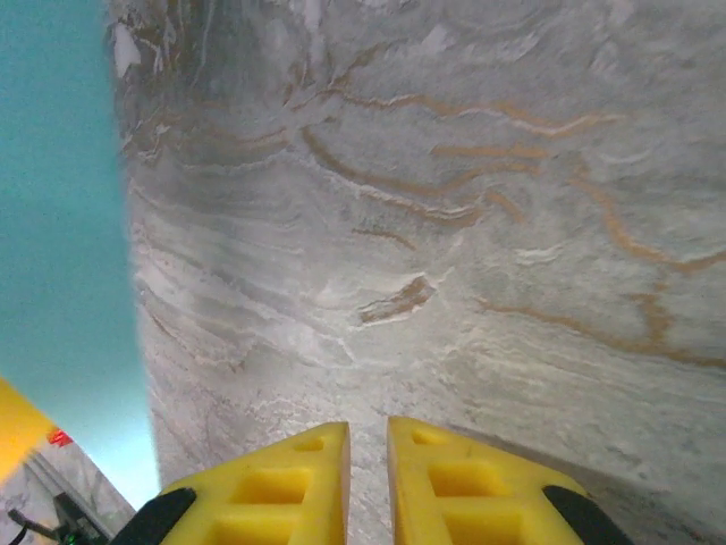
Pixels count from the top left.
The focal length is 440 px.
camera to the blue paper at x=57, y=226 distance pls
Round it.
9 centimetres

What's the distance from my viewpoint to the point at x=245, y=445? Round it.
17 centimetres

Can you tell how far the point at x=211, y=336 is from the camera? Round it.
17 centimetres

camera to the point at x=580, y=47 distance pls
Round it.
7 centimetres

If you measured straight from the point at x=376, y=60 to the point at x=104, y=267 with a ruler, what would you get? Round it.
8 centimetres

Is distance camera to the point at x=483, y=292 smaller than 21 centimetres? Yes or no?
yes

